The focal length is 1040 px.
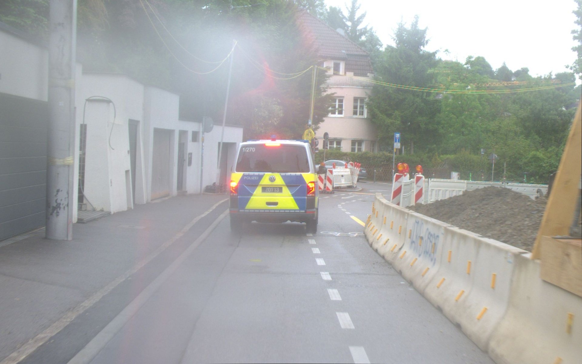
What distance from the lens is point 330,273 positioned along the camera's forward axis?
1412 centimetres

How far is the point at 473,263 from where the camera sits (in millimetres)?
10244

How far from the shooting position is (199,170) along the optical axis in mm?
38069

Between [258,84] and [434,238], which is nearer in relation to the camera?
[434,238]

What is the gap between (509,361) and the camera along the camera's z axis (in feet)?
25.2

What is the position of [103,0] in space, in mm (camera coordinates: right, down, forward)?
(-6681, -6370, 37456)

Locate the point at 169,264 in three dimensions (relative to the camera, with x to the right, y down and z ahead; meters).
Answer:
(-1.67, 1.20, 14.51)

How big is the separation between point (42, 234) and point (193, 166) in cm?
2052

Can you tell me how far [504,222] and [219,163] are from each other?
28.2 m

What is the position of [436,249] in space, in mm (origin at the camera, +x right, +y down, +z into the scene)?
(1827, 878, 12841)

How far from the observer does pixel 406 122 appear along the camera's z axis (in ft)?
242

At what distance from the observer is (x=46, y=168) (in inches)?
722

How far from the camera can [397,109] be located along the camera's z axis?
7460 cm

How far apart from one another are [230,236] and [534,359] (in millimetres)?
13521

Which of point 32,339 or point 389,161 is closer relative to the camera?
point 32,339

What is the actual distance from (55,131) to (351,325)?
28.8 feet

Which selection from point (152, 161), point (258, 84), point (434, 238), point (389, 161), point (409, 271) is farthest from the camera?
point (389, 161)

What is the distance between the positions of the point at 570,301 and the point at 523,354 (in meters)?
0.77

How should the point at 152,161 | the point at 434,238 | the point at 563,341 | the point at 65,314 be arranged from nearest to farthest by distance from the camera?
the point at 563,341 < the point at 65,314 < the point at 434,238 < the point at 152,161

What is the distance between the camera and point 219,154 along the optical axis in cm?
4127

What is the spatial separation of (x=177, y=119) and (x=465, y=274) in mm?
23834

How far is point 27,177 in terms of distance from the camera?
55.4 ft

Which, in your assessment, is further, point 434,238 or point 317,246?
point 317,246
